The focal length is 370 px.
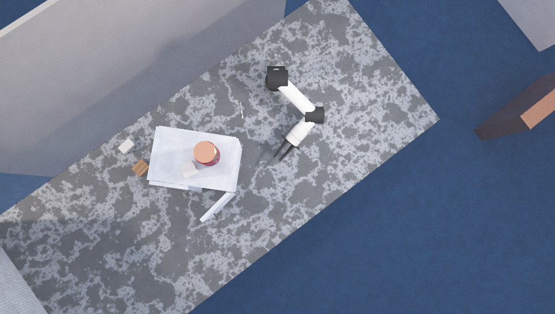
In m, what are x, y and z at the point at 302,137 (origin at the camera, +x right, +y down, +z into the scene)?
(0.098, -0.078, 1.452)

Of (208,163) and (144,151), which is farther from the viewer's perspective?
(144,151)

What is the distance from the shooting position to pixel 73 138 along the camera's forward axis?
6.842 feet

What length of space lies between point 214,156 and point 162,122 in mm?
540

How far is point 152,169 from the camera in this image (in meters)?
1.259

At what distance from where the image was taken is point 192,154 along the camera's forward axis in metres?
1.271

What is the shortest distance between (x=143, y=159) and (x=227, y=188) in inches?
20.13

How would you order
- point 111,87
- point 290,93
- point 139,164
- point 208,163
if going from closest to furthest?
point 208,163 → point 290,93 → point 139,164 → point 111,87

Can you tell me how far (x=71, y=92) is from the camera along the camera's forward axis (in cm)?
167.2

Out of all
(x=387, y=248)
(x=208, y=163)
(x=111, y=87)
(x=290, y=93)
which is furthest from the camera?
(x=387, y=248)

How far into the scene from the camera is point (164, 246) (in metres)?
1.546

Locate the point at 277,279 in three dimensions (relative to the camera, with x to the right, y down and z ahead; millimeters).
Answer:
(2, 786, 2406)

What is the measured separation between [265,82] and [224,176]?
1.732 ft

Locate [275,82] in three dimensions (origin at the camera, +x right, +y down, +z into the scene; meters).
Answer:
(-0.008, -0.270, 1.359)

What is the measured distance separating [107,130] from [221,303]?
1293mm

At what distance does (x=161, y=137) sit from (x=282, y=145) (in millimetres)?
461

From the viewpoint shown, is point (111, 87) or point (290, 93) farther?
point (111, 87)

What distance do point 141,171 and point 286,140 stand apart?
2.023 ft

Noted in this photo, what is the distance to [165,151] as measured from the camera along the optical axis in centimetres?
126.7

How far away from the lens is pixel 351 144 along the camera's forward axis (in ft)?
5.340

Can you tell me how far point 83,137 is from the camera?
7.062 feet

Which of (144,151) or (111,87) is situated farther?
(111,87)

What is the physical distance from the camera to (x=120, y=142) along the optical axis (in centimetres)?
157.8
